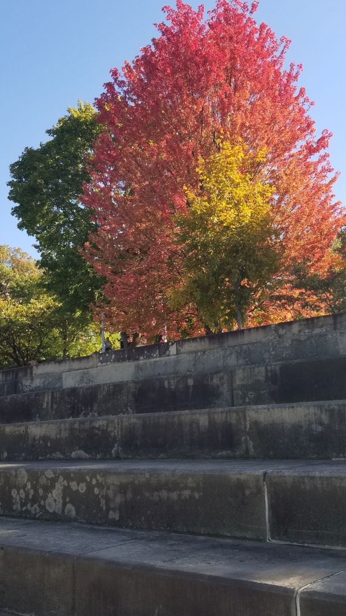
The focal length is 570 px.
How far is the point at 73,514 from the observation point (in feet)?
14.6

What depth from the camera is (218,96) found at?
16456mm

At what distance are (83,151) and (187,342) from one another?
20965 millimetres

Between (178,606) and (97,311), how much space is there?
18.4m

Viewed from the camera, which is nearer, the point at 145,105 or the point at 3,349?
the point at 145,105

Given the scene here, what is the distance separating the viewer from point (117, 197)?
1727cm

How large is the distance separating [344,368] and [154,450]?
1.92 m

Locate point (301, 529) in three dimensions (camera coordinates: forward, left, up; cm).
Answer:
(311, -69, -119)

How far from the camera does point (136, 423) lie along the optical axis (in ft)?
18.1

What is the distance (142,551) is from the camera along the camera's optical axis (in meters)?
3.22

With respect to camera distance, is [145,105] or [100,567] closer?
[100,567]

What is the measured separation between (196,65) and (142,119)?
221 centimetres

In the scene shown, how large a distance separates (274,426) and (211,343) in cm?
374

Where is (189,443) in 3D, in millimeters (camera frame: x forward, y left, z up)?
(5027, -141, -1178)

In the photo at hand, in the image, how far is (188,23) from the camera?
1745cm

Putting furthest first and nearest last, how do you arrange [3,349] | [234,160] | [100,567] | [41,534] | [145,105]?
[3,349] → [145,105] → [234,160] → [41,534] → [100,567]

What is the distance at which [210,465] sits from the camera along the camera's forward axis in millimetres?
4139

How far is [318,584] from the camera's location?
236cm

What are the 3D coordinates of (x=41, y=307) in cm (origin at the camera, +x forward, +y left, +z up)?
(4130, 947, 3)

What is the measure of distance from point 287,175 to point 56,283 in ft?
41.1

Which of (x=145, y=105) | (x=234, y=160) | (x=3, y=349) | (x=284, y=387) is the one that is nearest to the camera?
(x=284, y=387)

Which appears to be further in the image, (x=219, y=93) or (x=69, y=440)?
(x=219, y=93)

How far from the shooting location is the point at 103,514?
4224 millimetres
